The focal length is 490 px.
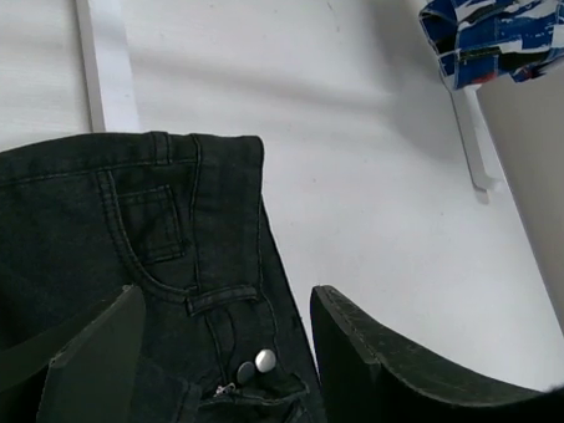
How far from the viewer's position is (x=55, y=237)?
0.274m

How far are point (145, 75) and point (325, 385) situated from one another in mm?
342

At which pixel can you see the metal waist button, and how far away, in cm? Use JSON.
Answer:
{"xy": [267, 361], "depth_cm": 34.2}

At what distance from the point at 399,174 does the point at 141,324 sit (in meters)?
0.460

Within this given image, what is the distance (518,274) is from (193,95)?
477 mm

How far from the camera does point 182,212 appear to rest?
323 millimetres

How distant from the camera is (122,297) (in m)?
0.125

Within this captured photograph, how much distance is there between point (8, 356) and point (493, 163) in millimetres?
685

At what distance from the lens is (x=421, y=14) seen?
617 mm

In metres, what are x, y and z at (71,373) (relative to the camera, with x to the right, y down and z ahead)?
(-0.038, 0.030, 0.084)

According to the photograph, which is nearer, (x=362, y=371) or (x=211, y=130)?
(x=362, y=371)

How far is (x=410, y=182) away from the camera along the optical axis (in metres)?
0.573

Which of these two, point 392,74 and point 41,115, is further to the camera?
point 392,74

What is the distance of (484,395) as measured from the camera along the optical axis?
6.4 cm

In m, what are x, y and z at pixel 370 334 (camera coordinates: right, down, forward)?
(0.018, 0.025, 0.100)

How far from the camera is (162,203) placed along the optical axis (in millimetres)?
317

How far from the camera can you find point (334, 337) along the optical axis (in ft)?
0.368
